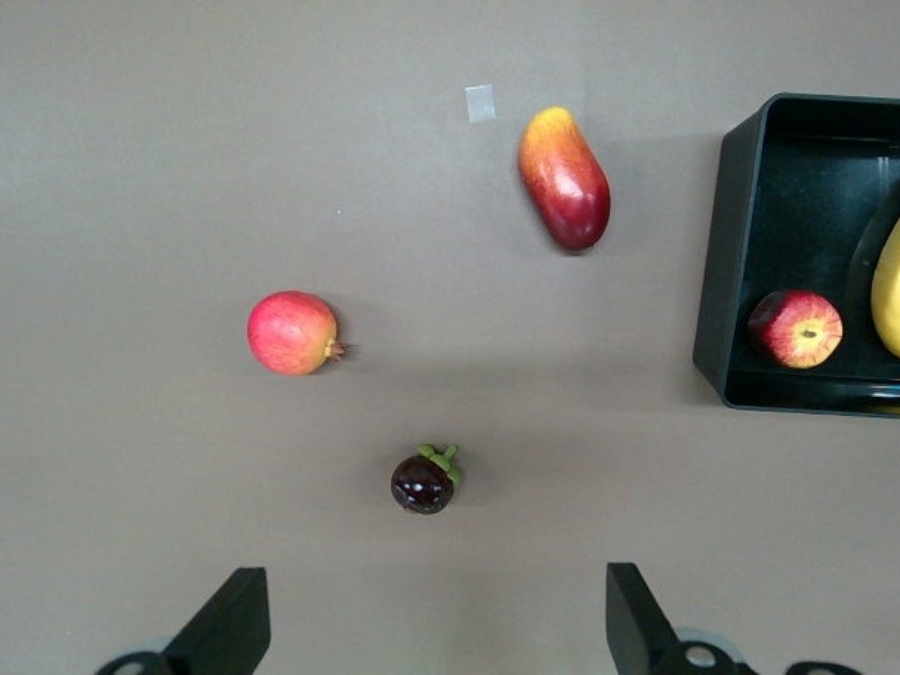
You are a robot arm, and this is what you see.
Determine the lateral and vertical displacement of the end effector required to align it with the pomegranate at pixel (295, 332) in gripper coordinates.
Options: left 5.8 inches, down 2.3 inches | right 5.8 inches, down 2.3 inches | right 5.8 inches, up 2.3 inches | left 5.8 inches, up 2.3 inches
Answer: left 5.8 inches, up 2.3 inches
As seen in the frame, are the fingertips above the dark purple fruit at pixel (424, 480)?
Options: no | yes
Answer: no
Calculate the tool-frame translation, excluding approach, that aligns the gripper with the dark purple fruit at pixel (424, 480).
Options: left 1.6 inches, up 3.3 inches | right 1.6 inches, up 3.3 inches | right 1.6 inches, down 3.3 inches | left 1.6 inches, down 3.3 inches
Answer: left 1.6 inches, down 3.3 inches
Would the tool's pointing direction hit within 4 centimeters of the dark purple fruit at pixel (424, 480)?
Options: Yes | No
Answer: No
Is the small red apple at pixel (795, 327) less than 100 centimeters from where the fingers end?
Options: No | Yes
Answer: Yes
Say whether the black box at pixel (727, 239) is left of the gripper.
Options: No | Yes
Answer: No
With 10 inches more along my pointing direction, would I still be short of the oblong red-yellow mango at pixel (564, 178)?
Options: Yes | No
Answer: Yes
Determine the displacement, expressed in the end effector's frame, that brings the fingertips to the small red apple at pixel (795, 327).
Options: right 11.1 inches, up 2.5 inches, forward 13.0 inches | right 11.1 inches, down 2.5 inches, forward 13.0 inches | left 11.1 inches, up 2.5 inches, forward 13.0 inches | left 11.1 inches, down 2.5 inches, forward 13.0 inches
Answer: right 11.1 inches, up 2.5 inches, forward 13.0 inches
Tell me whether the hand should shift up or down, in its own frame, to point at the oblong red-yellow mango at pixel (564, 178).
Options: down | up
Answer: up
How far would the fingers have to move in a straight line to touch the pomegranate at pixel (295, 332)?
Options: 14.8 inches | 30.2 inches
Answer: 14.8 inches
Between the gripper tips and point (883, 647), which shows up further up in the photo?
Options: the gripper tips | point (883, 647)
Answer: the gripper tips
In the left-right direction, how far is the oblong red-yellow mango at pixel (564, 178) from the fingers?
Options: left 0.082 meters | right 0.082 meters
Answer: right 0.082 meters
